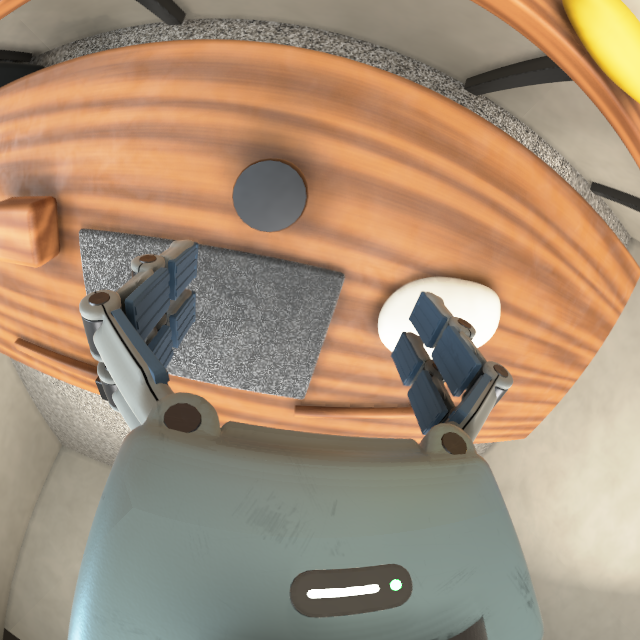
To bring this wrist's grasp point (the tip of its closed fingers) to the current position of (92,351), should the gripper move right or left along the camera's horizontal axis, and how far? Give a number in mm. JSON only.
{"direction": "left", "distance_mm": 68}

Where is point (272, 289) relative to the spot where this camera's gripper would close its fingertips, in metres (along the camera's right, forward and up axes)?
(-0.047, 0.170, 0.027)

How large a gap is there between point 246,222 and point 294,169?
0.07 metres

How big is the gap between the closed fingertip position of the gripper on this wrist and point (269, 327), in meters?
0.21

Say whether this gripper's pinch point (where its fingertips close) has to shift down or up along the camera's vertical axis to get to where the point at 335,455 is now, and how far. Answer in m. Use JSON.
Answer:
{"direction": "down", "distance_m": 0.035}

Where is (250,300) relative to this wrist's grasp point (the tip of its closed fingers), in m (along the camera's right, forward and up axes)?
(-0.075, 0.176, 0.015)

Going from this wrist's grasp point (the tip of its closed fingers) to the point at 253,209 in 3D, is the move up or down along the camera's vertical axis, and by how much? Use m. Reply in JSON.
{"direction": "up", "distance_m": 0.091}

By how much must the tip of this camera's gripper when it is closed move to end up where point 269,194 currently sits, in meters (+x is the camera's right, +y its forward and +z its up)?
(-0.037, 0.076, 0.102)

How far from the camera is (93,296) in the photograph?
2.65 inches

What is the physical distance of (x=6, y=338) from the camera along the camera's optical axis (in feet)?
1.13

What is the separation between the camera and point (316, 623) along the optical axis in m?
0.02

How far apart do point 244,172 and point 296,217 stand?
6.3 centimetres

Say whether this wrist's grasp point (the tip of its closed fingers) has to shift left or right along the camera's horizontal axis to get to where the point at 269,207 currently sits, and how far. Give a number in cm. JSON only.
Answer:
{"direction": "left", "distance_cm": 3.7}

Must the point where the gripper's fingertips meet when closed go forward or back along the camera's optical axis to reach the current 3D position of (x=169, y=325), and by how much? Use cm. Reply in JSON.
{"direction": "back", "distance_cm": 2.9}

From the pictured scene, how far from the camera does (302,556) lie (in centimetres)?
3.0

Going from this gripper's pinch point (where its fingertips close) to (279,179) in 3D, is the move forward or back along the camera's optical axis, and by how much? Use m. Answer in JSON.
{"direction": "forward", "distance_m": 0.069}

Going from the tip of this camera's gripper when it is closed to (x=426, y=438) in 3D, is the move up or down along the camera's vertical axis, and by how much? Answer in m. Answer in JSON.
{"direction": "down", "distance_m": 0.037}

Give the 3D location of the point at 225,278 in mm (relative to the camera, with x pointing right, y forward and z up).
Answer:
(-110, 307, 48)

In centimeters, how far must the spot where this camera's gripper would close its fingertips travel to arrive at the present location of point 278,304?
18.6

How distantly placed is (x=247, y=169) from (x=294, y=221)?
0.211 feet
